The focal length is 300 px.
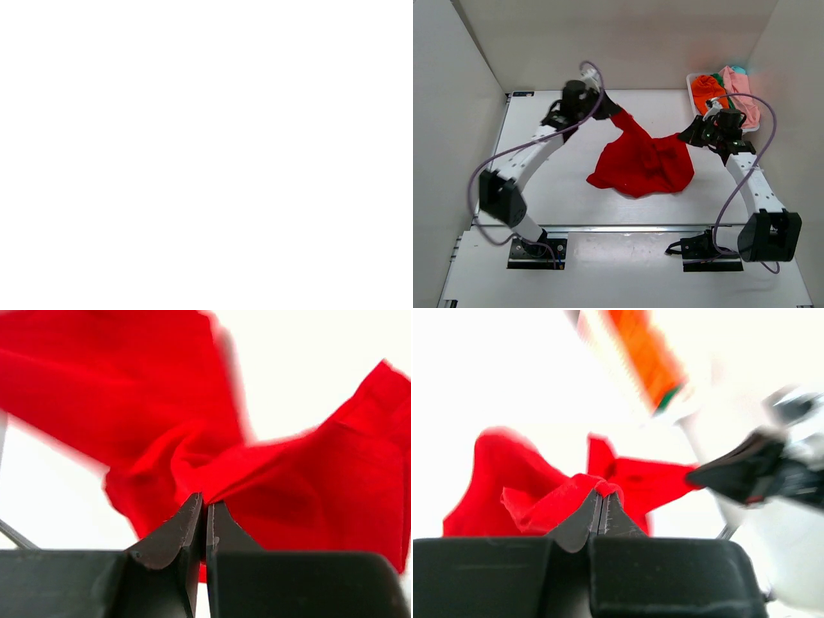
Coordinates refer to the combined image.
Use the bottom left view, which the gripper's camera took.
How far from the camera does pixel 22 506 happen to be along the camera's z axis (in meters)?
0.684

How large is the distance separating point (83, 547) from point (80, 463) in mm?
156

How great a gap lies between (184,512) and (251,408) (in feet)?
0.901

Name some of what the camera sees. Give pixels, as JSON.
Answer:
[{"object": "cloth", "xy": [309, 488]}]

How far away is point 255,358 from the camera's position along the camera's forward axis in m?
0.372

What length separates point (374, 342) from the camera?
29.5 cm

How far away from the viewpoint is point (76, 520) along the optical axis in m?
0.557

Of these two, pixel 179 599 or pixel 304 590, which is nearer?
pixel 304 590

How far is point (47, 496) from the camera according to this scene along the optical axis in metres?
0.626

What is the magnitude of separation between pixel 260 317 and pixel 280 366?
7.6 centimetres

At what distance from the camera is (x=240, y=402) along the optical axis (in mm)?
378

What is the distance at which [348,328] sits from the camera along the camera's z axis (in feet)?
1.020

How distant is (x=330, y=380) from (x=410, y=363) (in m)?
0.074

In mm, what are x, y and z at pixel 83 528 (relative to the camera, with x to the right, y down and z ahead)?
(-222, 119, 543)

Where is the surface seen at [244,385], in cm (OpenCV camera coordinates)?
(5.0, -10.0, 37.8)

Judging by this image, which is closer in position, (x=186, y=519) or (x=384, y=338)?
(x=186, y=519)

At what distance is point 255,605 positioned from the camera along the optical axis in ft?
0.101

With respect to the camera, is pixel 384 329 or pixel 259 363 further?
pixel 259 363
